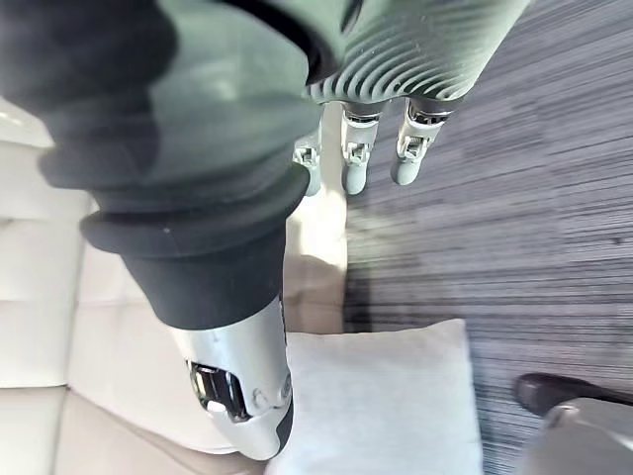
(1) I need to know which is nearer the camera, the spot at pixel (531, 151) or the spot at pixel (200, 348).
Solution: the spot at pixel (200, 348)
(2) Which of the spot at pixel (289, 202) and the spot at pixel (405, 384) is at the front, depth-wise?
Solution: the spot at pixel (289, 202)
(3) How far back from the lens is the spot at pixel (456, 126)? Answer in cm. Roughly is fine. Say it as you would aloud.
Solution: sixty-three centimetres
(4) how far is the spot at pixel (153, 308) from the spot at pixel (456, 126) in real life
Answer in cm. Roughly is fine. Say it as you would aloud.
Solution: seventy-two centimetres
